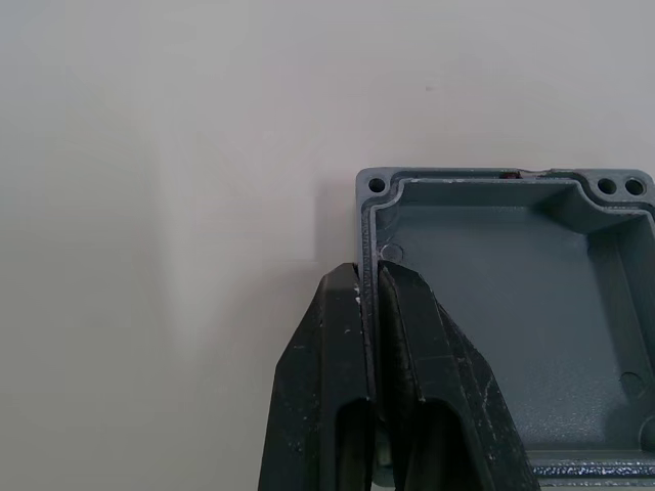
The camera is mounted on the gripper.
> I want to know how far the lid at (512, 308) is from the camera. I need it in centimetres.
I'd say 9.7 cm.
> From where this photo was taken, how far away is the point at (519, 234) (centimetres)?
Roughly 10.3 cm from the viewpoint.
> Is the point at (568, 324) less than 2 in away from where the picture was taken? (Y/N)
N
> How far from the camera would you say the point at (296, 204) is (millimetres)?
The depth is 119 mm.
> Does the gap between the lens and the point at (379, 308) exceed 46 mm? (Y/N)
Y
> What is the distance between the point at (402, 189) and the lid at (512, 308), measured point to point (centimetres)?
Somewhere around 3.9 cm.
